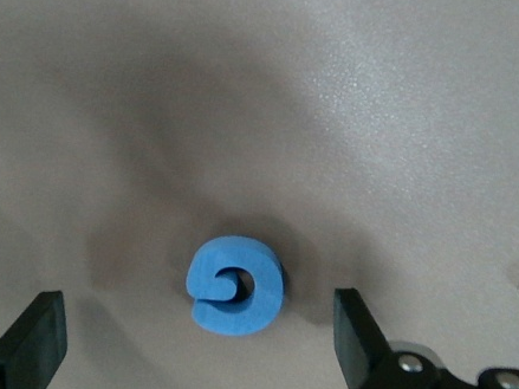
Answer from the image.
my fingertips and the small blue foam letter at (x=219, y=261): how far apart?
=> 2.8 cm
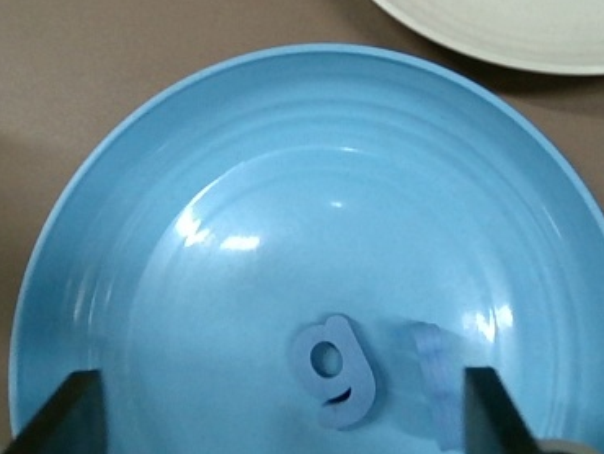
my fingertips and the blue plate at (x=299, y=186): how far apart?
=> 8.1 cm
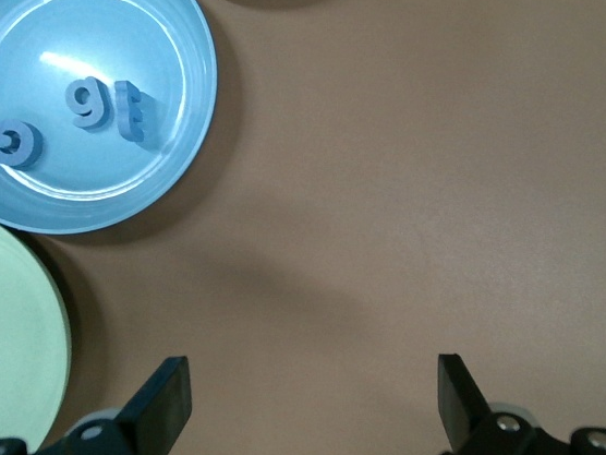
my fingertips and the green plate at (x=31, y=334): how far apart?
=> 23.0 cm
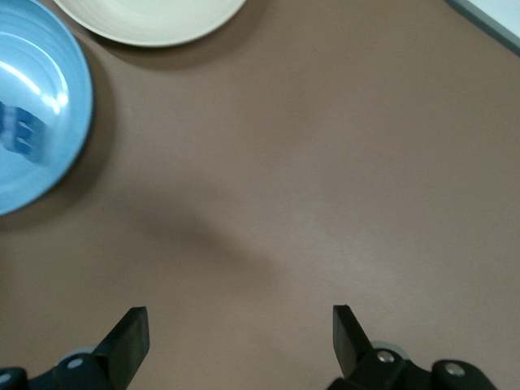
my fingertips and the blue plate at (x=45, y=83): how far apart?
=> 26.7 cm
